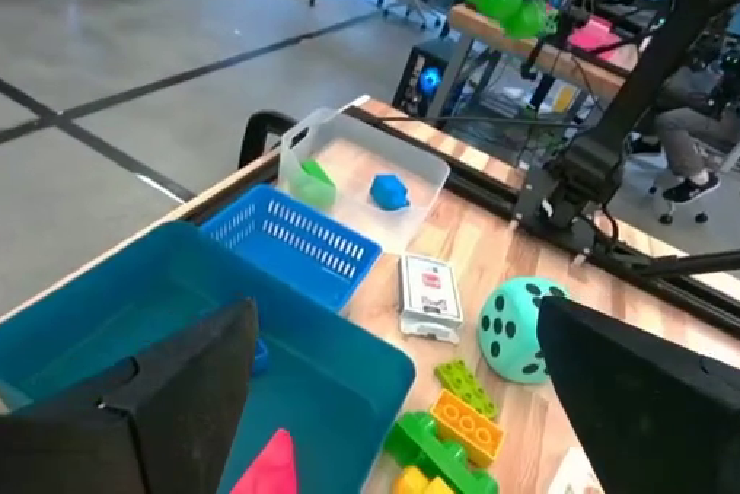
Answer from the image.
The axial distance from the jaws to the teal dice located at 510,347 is 29.6 centimetres.
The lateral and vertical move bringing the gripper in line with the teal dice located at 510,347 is 13.2 centimetres to the right and 20.2 centimetres down.
